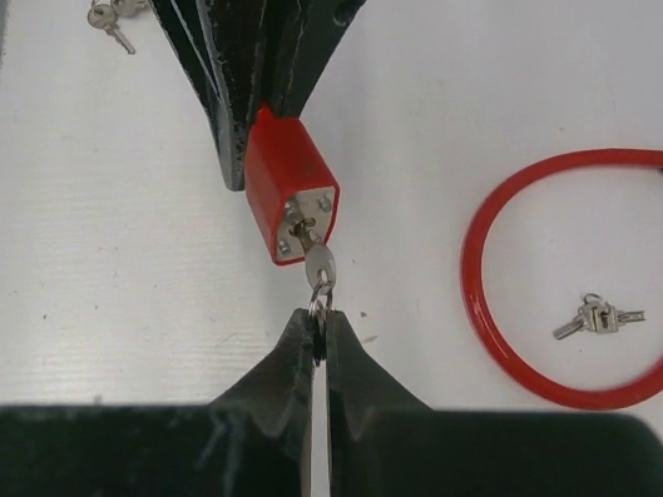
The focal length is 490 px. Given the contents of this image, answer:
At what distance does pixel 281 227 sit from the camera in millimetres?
138

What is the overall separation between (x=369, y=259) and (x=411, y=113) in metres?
0.116

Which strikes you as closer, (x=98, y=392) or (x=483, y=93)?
(x=98, y=392)

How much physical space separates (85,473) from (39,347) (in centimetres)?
29.4

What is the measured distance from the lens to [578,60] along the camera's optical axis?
390 mm

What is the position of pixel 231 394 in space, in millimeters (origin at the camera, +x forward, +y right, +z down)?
(85, -18, 26)

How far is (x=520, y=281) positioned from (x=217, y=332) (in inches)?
7.97

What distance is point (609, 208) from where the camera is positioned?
13.98 inches

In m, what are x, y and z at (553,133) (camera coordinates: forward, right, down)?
(0.367, 0.166, -0.086)

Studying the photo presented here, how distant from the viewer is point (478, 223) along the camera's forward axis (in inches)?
12.95

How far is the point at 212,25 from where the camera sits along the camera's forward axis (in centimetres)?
12.4

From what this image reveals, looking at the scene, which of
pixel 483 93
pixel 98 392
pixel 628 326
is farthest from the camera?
pixel 483 93

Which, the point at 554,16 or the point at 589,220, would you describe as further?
the point at 554,16

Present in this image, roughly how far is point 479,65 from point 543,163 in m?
0.091

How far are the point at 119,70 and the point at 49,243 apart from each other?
12.8cm

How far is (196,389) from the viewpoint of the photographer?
283 millimetres

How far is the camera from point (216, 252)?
12.12 inches

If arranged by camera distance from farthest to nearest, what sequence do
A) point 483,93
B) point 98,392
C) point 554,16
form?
point 554,16 → point 483,93 → point 98,392

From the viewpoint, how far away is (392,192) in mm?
336

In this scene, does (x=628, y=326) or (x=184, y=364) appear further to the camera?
(x=628, y=326)

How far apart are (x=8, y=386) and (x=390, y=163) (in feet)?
0.894

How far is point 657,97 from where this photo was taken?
390 mm

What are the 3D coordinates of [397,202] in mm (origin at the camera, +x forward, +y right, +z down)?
(334, 45, -31)
